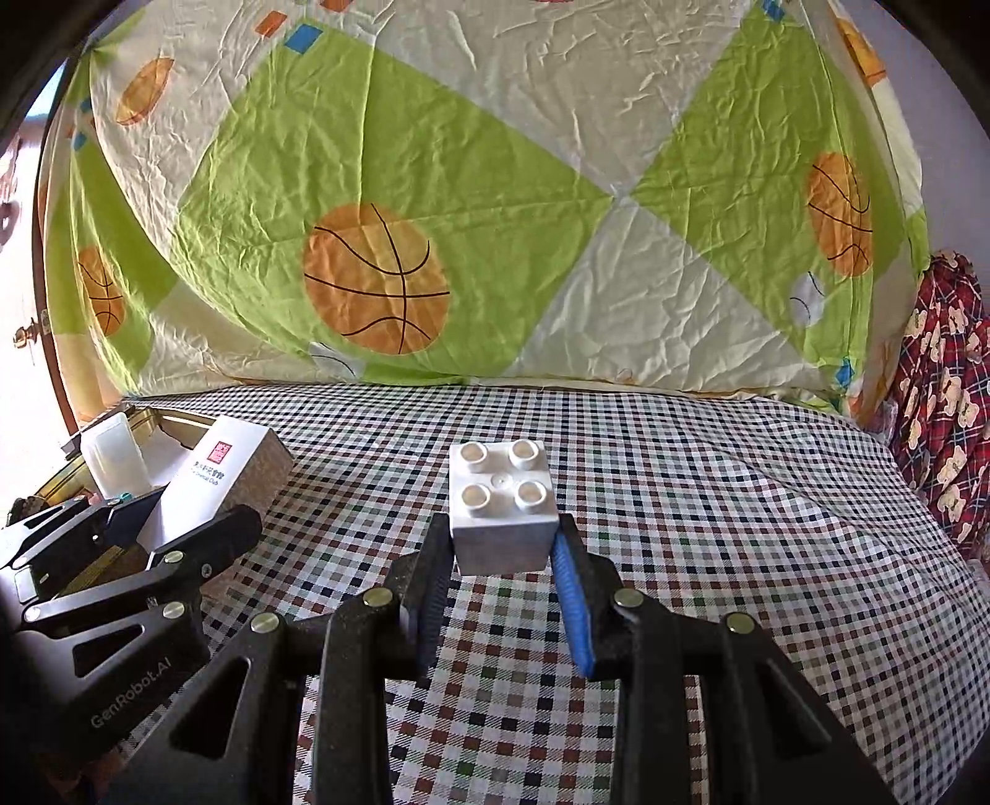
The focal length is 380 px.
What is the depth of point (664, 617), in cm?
6.8
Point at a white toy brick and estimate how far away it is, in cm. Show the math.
Pixel: (502, 505)
Edge pixels: (448, 509), (556, 505)
Apparent size = √((556 - 448)² + (509 - 505)²) = 108 px
Actual size ≈ 3.1 cm
Depth = focal length × actual size / apparent size = 380 × 3.1 / 108 = 10.9 cm
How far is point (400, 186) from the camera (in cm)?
29.3
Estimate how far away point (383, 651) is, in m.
0.07
